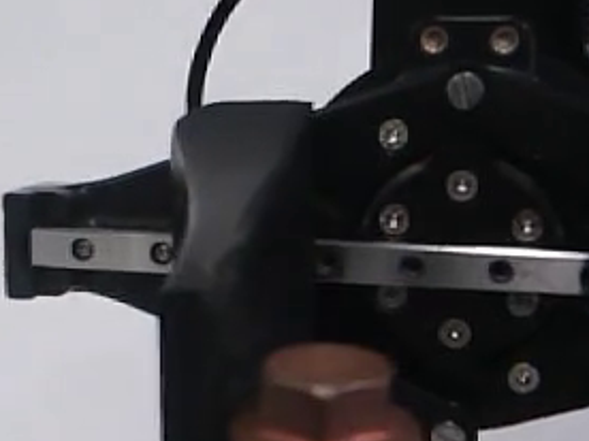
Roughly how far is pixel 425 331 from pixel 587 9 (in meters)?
0.071

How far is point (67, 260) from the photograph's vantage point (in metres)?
0.190

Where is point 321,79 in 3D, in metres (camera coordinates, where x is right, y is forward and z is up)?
(0.017, 0.683, 0.091)

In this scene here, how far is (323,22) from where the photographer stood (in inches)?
26.60

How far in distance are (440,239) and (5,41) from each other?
575 millimetres

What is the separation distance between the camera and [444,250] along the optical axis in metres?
0.167

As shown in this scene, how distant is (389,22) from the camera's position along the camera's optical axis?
0.209 meters

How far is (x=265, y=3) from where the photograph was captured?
0.677m

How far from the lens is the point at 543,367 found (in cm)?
17.0

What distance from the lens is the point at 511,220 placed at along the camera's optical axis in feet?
0.566

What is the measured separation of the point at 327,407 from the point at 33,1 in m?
0.632

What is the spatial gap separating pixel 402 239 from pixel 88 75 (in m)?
0.549

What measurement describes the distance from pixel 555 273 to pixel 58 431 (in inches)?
25.05

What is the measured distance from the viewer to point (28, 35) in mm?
693

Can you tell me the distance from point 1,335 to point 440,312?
2.007ft

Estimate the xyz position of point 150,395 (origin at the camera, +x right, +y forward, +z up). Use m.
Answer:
(-0.101, 0.735, -0.123)

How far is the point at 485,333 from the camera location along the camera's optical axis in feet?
0.558

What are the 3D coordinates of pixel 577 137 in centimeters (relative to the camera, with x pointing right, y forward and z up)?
(4.7, 17.4, 1.4)
